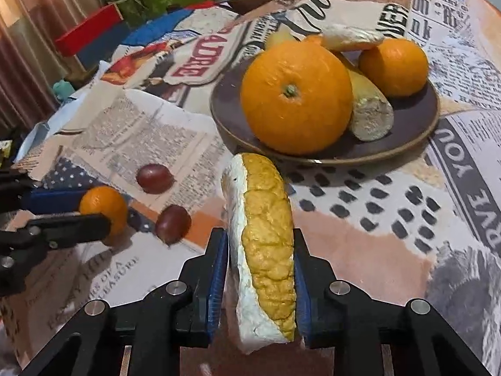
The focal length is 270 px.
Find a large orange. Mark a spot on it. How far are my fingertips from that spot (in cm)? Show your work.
Where the fingertips would meet: pixel (254, 247), depth ≈ 12.9 cm
Large orange: pixel (297, 88), depth ≈ 12.9 cm
Forward = object depth - fingertip depth = 12.9 - 12.9 = 0.0 cm
Right of the fingertips ≈ 2.2 cm
Down from the fingertips ≈ -7.8 cm
Total distance = sqrt(forward^2 + right^2 + down^2) = sqrt(0.0^2 + 2.2^2 + (-7.8)^2) = 8.1 cm
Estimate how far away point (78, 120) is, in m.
0.340
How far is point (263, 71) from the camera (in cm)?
13.7
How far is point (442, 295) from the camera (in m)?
0.100
